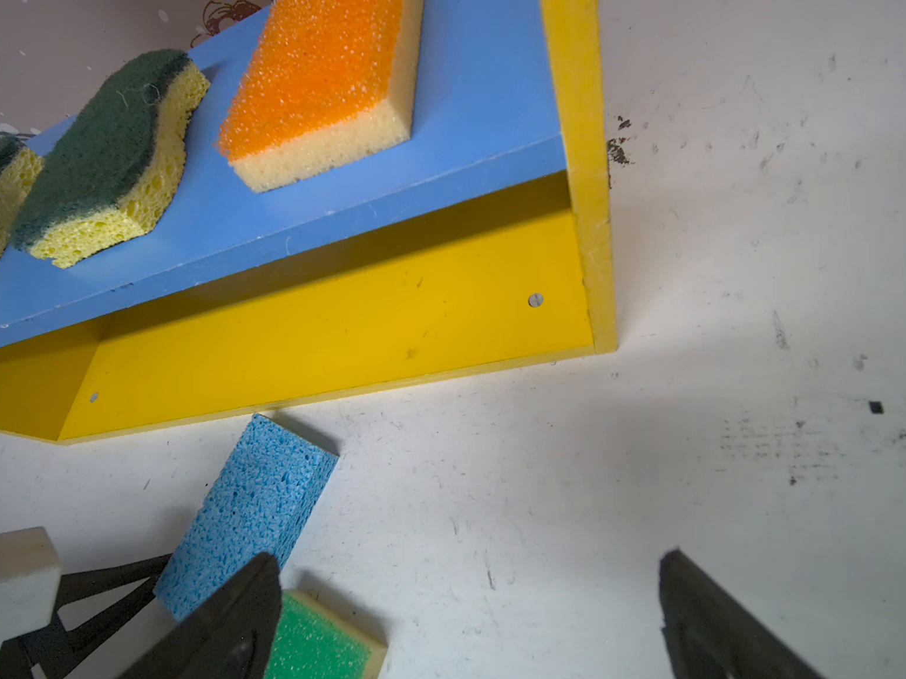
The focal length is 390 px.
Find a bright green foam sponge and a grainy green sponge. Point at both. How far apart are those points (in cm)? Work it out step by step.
Bright green foam sponge: at (325, 665), depth ≈ 19.7 cm
Grainy green sponge: at (102, 194), depth ≈ 16.3 cm
Offset in the image plane ≈ 22.4 cm
Depth offset = 19.7 − 16.3 = 3.4 cm
Total distance = √(offset in the image plane² + depth offset²) = √(22.4² + 3.4²) = 22.7 cm
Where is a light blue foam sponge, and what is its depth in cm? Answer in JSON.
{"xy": [254, 514], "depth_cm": 25.2}
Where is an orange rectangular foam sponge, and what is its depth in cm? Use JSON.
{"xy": [321, 108], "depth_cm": 12.9}
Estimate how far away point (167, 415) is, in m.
0.327
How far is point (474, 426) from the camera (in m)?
0.242
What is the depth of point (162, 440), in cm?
33.3
